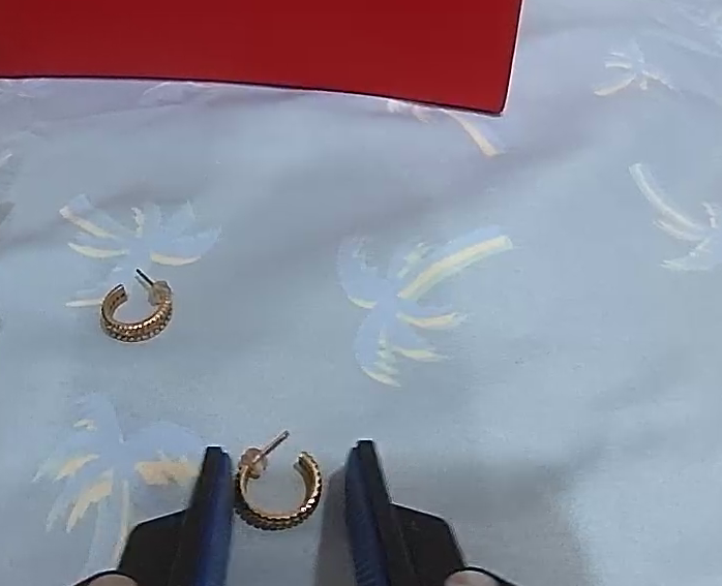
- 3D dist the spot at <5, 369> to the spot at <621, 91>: 23 cm
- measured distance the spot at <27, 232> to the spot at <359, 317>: 10 cm
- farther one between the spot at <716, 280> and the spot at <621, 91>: The spot at <621, 91>
